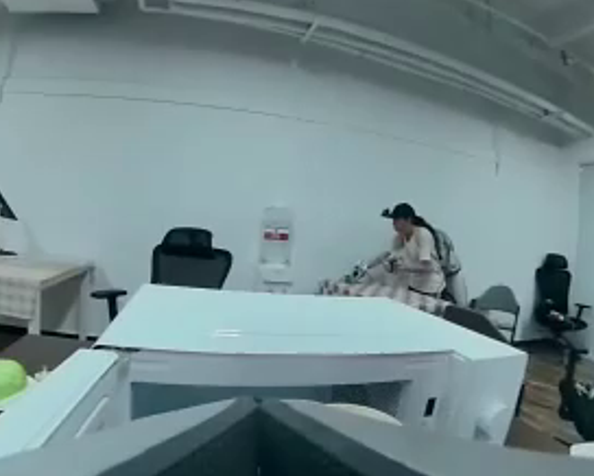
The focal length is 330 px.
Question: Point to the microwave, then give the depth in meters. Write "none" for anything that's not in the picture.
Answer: x=298, y=337, 0.34 meters

